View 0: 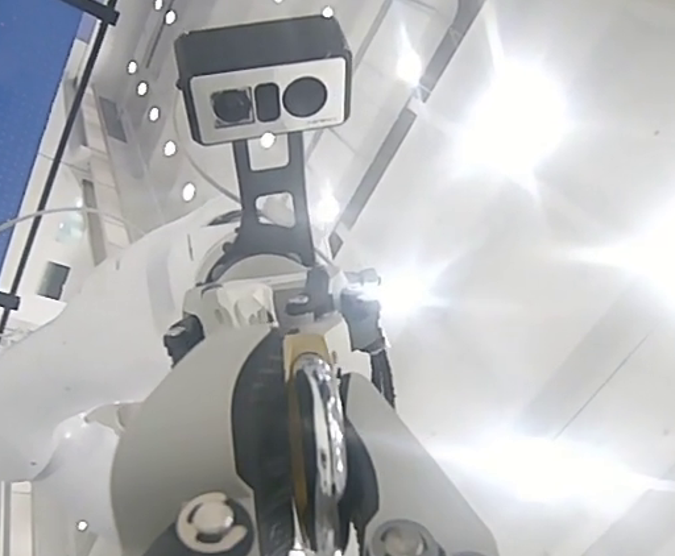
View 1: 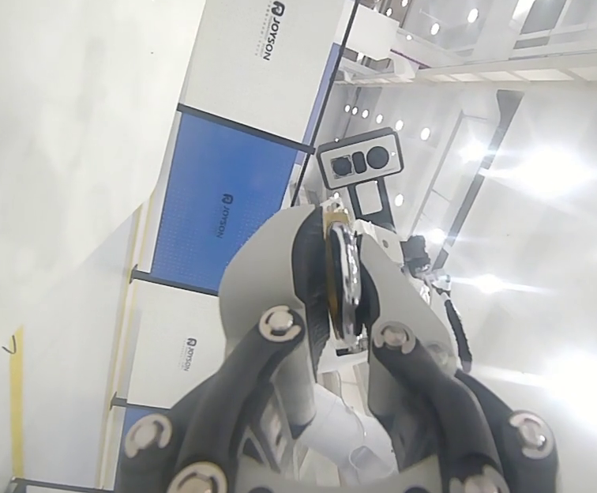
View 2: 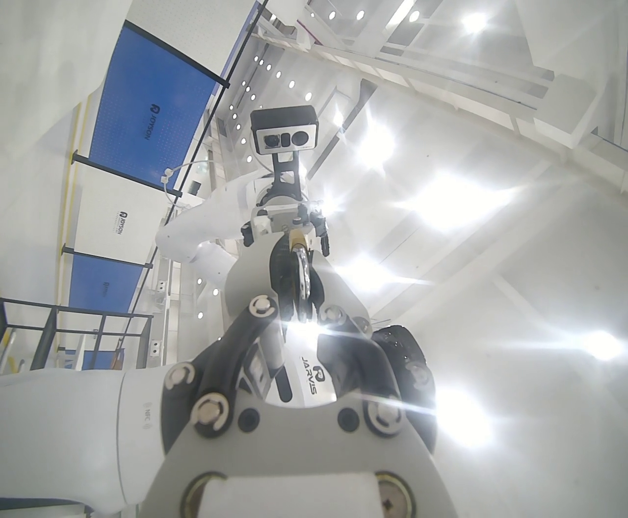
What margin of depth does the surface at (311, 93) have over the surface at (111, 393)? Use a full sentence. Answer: Along the depth axis, the surface at (311, 93) lies beyond the surface at (111, 393) by 5.71 m.
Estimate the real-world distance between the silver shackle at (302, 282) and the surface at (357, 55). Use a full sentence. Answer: Between the silver shackle at (302, 282) and the surface at (357, 55), the distance is 6.45 m.
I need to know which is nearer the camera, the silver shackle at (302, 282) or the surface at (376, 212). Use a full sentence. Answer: Between the silver shackle at (302, 282) and the surface at (376, 212), the one more in the foreground is the silver shackle at (302, 282).
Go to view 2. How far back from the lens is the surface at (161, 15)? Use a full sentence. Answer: The depth of the surface at (161, 15) is 1.89 m.
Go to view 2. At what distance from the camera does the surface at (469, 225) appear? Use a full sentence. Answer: The range from the camera to the surface at (469, 225) is 3.97 m.
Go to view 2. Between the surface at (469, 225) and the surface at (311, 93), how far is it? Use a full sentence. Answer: The direct distance between the surface at (311, 93) and the surface at (469, 225) works out to 5.09 m.
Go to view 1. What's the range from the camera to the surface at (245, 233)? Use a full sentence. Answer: The camera sees the surface at (245, 233) at a depth of 3.39 m.
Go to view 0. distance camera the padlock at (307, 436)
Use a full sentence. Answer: The distance between the camera and the padlock at (307, 436) comes out to 0.11 m.
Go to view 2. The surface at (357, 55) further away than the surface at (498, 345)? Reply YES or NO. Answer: YES
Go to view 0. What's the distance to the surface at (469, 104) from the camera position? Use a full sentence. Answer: By my estimate, the surface at (469, 104) is 5.81 m from the camera.
